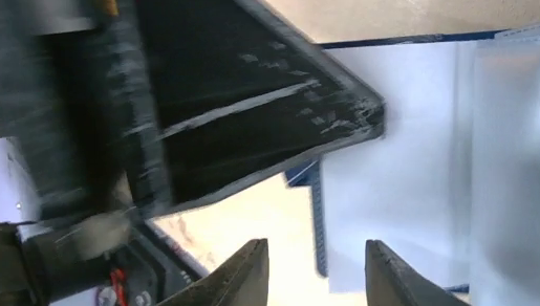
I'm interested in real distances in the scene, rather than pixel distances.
| straight-line distance the spot at (223, 217) to the spot at (405, 271) | 21.9 cm |
| the spot at (311, 132) distance from the spot at (508, 172) | 7.0 cm |
| 3D dist the spot at (340, 93) to the spot at (441, 0) | 6.9 cm |
| lens-to-spot at (227, 175) distance | 13.1 cm |
| farther from viewpoint the spot at (340, 93) vs the spot at (405, 271) | the spot at (340, 93) |
| lens-to-spot at (508, 172) distance | 14.8 cm |
